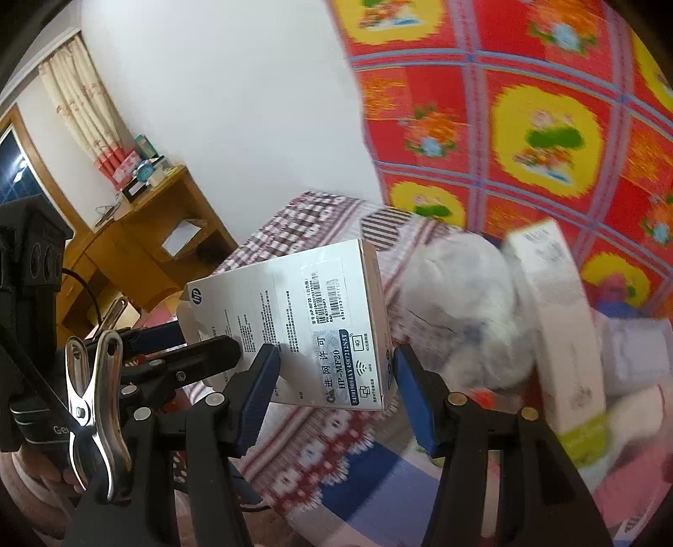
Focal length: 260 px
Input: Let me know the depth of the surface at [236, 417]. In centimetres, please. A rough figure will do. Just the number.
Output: 7
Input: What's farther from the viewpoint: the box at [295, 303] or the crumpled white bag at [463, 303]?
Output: crumpled white bag
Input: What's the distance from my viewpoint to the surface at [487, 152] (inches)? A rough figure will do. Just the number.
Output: 8
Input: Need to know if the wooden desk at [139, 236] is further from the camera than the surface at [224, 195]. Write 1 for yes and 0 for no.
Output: 1
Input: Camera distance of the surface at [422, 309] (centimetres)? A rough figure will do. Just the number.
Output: 23
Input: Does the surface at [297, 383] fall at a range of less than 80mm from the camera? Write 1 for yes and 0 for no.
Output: 0
